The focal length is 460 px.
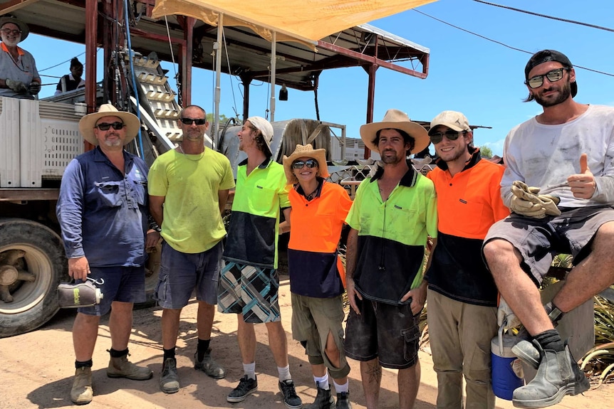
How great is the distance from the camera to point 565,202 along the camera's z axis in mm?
2189

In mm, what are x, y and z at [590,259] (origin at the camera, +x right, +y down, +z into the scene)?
(1256, 247, 2039)

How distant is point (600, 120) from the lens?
2.16 m

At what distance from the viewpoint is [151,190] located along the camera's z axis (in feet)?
11.9

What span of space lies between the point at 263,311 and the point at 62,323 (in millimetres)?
2954

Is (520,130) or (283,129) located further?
(283,129)

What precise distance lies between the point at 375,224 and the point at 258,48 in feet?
29.6

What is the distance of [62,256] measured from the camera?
4883 millimetres

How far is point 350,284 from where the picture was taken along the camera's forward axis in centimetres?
292

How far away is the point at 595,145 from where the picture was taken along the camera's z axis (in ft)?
7.02

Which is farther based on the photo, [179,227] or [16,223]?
[16,223]

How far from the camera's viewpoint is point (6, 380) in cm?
368

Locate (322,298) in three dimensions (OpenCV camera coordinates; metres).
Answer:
(0.10, 0.62, 3.04)

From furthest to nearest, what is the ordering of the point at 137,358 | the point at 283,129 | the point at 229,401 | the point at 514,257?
1. the point at 283,129
2. the point at 137,358
3. the point at 229,401
4. the point at 514,257

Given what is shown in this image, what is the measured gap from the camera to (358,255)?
2.95 metres

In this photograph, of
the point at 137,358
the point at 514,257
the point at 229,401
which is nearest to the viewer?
the point at 514,257

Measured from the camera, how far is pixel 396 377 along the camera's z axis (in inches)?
158

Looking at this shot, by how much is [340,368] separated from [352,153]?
830cm

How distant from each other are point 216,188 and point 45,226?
2.24m

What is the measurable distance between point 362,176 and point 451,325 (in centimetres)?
530

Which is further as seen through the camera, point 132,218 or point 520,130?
point 132,218

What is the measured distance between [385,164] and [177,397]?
2.34 m

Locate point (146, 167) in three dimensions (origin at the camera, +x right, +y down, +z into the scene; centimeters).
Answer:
(-137, -32, 392)
